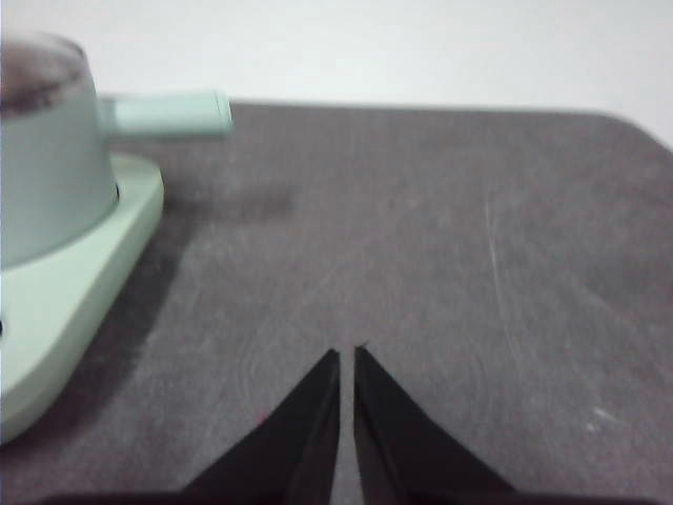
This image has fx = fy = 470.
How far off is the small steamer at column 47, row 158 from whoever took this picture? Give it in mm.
The small steamer at column 47, row 158 lies at roughly 262 mm from the camera.
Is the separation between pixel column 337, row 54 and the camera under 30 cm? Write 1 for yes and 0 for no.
0
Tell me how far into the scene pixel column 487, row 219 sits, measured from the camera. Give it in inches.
Pixel column 487, row 219 sits 17.5 in from the camera.
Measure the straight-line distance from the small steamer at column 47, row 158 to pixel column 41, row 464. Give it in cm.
In the real scene, the small steamer at column 47, row 158 and pixel column 41, row 464 are separated by 15.9 cm, point to point.
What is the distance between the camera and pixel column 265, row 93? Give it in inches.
Along the camera's viewing axis, pixel column 265, row 93 is 27.1 in out.
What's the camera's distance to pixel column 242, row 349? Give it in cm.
Seen from the camera, pixel column 242, row 349 lies at a depth of 29.9 cm.
